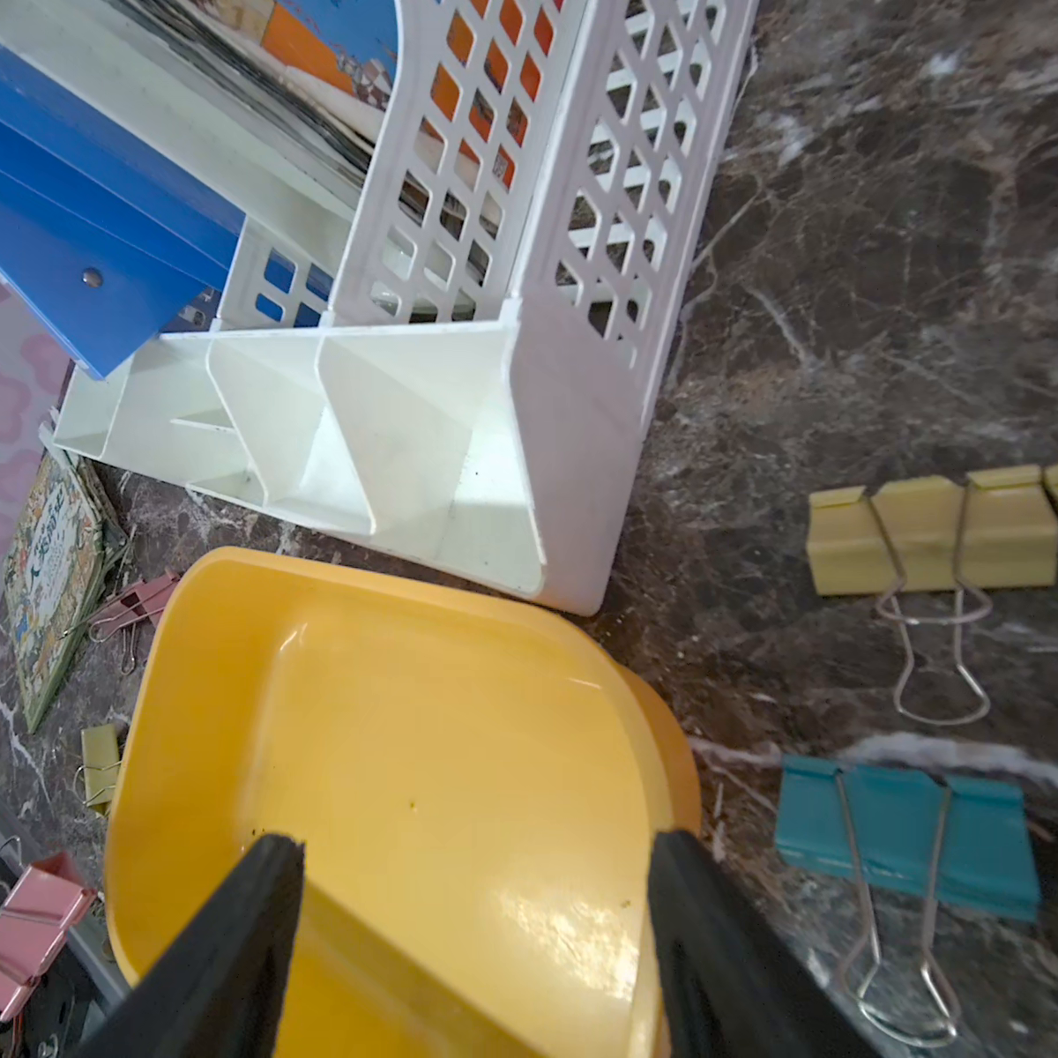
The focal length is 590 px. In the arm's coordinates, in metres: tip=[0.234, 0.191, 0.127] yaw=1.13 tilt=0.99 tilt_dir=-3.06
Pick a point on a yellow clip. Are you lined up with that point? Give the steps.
Yellow clip: pixel (1009, 538)
Where the gripper would land, going straight down: (699, 818)
Offset right in the picture ~ 0.086 m
Offset up in the picture ~ 0.062 m
Picture right, in the arm's axes = (cos(yaw), sin(yaw)) = (cos(1.13), sin(1.13)) = (0.427, 0.904)
Picture up, in the arm's axes = (-sin(yaw), cos(yaw)) = (-0.904, 0.427)
Move = offset right * picture right + offset up * picture up = 0.086 * (0.427, 0.904) + 0.062 * (-0.904, 0.427) = (-0.019, 0.104) m
New position = tip + move = (0.234, 0.191) + (-0.019, 0.104) = (0.215, 0.295) m
Length of the move = sqrt((-0.019)**2 + 0.104**2) = 0.106 m
Lined up (within 0.02 m)? 0.106 >= 0.02, so no
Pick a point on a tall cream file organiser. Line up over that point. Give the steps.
Tall cream file organiser: pixel (439, 424)
Where the gripper would land, going straight down: (699, 818)
Offset right in the picture ~ -0.080 m
Offset up in the picture ~ 0.140 m
Picture right, in the arm's axes = (cos(yaw), sin(yaw)) = (cos(1.13), sin(1.13)) = (0.427, 0.904)
Picture up, in the arm's axes = (-sin(yaw), cos(yaw)) = (-0.904, 0.427)
Move = offset right * picture right + offset up * picture up = -0.080 * (0.427, 0.904) + 0.140 * (-0.904, 0.427) = (-0.161, -0.013) m
New position = tip + move = (0.234, 0.191) + (-0.161, -0.013) = (0.073, 0.178) m
Length of the move = sqrt((-0.161)**2 + (-0.013)**2) = 0.162 m
Lined up before the move (within 0.02 m)? 0.162 >= 0.02, so no
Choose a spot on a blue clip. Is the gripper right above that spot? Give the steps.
Blue clip: pixel (986, 875)
Where the gripper would land, going straight down: (699, 818)
Offset right in the picture ~ 0.066 m
Offset up in the picture ~ -0.006 m
Picture right, in the arm's axes = (cos(yaw), sin(yaw)) = (cos(1.13), sin(1.13)) = (0.427, 0.904)
Picture up, in the arm's axes = (-sin(yaw), cos(yaw)) = (-0.904, 0.427)
Move = offset right * picture right + offset up * picture up = 0.066 * (0.427, 0.904) + (-0.006) * (-0.904, 0.427) = (0.034, 0.057) m
New position = tip + move = (0.234, 0.191) + (0.034, 0.057) = (0.268, 0.248) m
Length of the move = sqrt(0.034**2 + 0.057**2) = 0.066 m
Lined up (within 0.02 m)? 0.066 >= 0.02, so no
